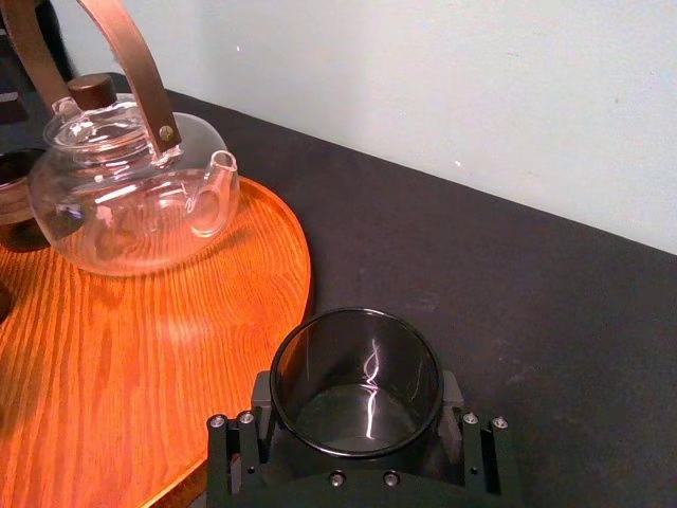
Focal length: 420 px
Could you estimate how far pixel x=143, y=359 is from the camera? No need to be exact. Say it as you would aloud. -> Twenty-five centimetres
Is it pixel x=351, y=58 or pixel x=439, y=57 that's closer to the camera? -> Pixel x=439, y=57
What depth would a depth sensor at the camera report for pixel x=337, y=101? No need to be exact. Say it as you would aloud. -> Forty-three centimetres
